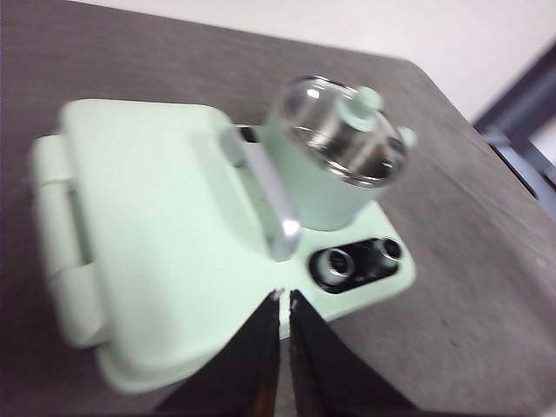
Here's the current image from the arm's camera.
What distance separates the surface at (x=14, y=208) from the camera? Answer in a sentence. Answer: The surface at (x=14, y=208) sits 364 mm from the camera.
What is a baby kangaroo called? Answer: A joey
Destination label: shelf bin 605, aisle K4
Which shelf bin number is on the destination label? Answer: 605
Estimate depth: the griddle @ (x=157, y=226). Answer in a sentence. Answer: Seen from the camera, the griddle @ (x=157, y=226) lies at a depth of 314 mm.
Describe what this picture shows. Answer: A pale green kitchen appliance with a flat section, a round pot with a shiny lid, and two dark knobs sits on a dark surface, with the tips of a gripper at the bottom edge.
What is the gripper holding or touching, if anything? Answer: Nothing
